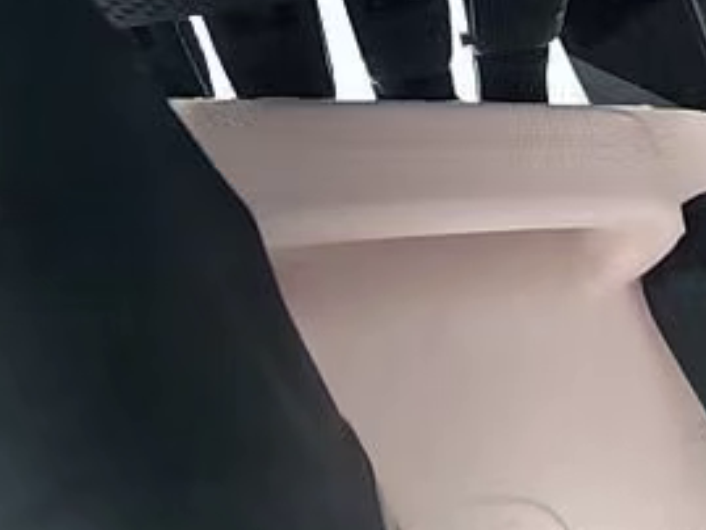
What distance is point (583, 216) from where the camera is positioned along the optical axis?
8.6 centimetres

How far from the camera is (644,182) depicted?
0.280 feet

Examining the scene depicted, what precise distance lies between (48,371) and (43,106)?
1.5 cm

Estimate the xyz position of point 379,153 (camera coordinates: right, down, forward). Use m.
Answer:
(0.003, -0.011, 0.080)

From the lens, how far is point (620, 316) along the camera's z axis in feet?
0.310

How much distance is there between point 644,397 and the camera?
0.327 feet

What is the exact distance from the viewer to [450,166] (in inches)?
3.18

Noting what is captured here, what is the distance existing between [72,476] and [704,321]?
67mm

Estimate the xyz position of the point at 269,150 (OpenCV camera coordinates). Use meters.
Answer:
(-0.008, -0.011, 0.081)

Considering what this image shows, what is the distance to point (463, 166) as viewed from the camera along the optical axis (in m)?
0.081

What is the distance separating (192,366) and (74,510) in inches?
0.41

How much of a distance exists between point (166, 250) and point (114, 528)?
17mm

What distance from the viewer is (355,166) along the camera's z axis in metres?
0.080

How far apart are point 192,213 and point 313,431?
0.020 m

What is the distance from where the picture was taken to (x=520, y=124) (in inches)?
3.44

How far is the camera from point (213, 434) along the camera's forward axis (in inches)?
2.25

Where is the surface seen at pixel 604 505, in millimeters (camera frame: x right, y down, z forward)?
(33, 31, 104)
